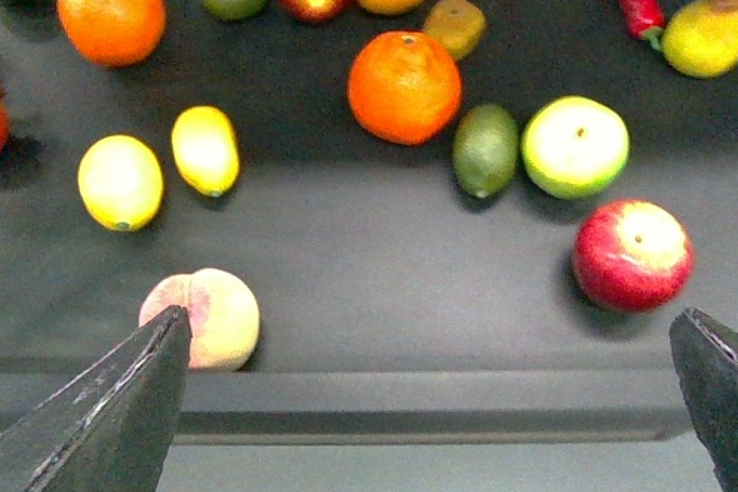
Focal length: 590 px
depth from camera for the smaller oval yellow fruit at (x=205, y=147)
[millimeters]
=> Looks like 501 mm.
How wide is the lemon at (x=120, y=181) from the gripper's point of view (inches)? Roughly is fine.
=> Just about 3 in.
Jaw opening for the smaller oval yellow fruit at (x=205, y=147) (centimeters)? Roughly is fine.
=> My estimate is 6 cm.
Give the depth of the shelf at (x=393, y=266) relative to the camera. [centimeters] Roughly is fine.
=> The depth is 49 cm.
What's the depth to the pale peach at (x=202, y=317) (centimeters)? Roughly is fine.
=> 41 cm.
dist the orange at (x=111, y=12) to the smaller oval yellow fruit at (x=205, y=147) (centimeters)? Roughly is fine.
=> roughly 16 cm
